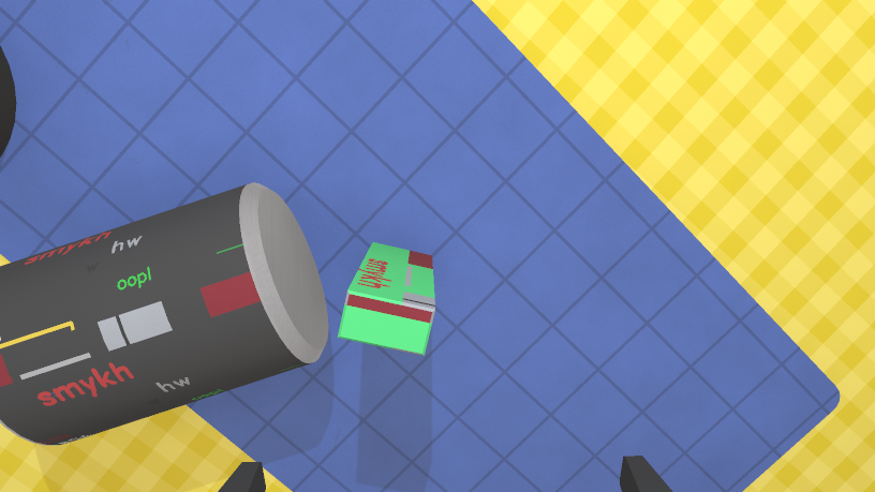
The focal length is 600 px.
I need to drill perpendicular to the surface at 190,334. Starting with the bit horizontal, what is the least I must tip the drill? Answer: 81 degrees
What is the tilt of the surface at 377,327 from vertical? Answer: 90 degrees
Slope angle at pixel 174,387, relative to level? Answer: 38 degrees
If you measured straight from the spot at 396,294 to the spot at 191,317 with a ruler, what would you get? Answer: 7.0cm
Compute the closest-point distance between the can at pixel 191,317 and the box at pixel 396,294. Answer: 1.9cm
